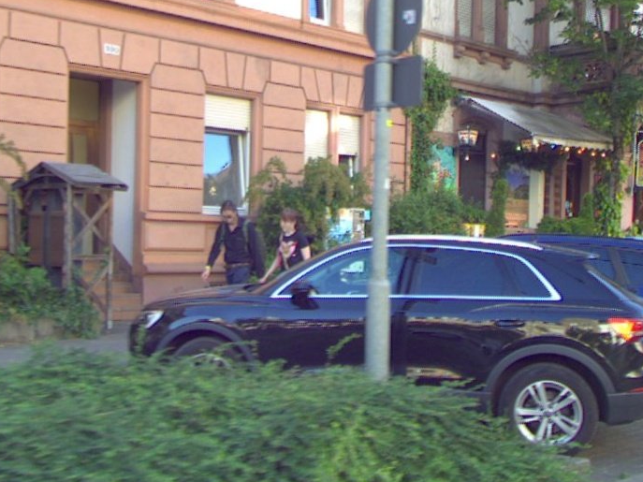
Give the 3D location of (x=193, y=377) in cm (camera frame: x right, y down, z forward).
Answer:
(-87, 88, 617)

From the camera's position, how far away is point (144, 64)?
1408 cm

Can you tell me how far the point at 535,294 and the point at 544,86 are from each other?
1552cm

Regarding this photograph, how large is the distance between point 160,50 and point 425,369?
8.76 meters

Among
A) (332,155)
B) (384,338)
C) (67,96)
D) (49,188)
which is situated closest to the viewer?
(384,338)

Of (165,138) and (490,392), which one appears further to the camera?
(165,138)

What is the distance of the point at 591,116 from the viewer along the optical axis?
18.9 m

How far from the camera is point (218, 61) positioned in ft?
49.5

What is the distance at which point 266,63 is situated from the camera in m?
15.9

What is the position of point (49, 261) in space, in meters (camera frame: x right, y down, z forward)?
(-3.63, 0.26, 12.08)

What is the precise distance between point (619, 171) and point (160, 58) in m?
10.7

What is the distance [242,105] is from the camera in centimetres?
1585

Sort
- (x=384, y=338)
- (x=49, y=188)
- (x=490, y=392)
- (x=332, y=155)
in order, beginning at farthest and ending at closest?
(x=332, y=155)
(x=49, y=188)
(x=490, y=392)
(x=384, y=338)

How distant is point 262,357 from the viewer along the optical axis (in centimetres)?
600

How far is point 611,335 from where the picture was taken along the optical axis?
689 centimetres

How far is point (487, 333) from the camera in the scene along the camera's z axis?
6.99m

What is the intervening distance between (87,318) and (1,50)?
3859 mm

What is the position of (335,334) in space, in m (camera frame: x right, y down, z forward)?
(0.09, 0.69, 7.16)

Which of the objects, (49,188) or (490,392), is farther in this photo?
(49,188)

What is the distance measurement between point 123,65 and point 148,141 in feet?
3.88

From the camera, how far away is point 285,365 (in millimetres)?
6584

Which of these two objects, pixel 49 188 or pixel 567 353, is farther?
pixel 49 188

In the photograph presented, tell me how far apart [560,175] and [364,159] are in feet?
20.5
